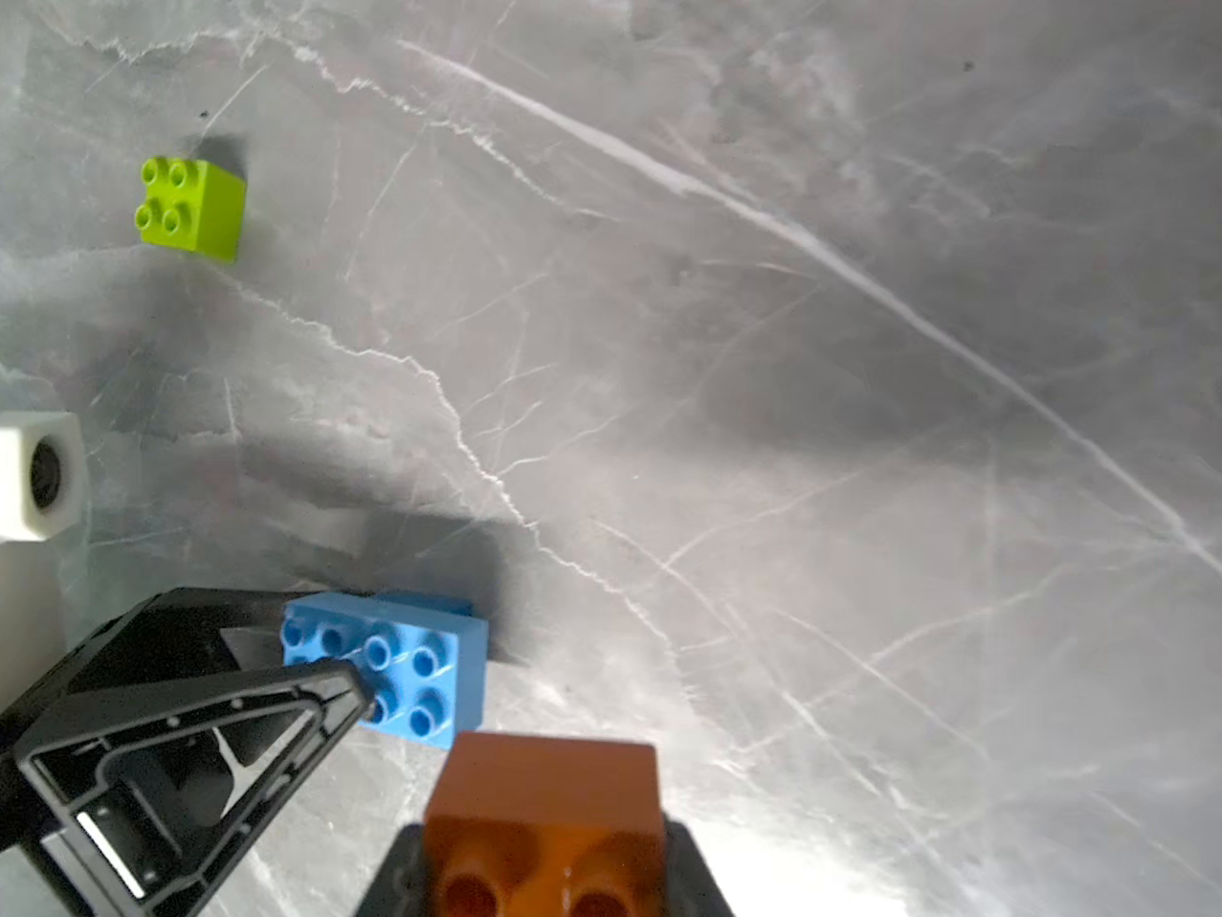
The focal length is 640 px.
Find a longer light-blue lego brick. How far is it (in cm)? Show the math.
Pixel: (422, 659)
Edges: (282, 652), (484, 682)
Size in the image = √((484 − 282)² + (682 − 652)²) = 204 px
Real size ≈ 6.6 cm
Distance from the camera = focal length × real size ÷ size in the image = 640 × 6.6 ÷ 204 = 20.7 cm
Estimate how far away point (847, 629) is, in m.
0.177
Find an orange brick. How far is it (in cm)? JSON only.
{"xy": [546, 879], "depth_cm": 8.2}
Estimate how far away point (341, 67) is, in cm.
24.1
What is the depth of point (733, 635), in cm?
18.9
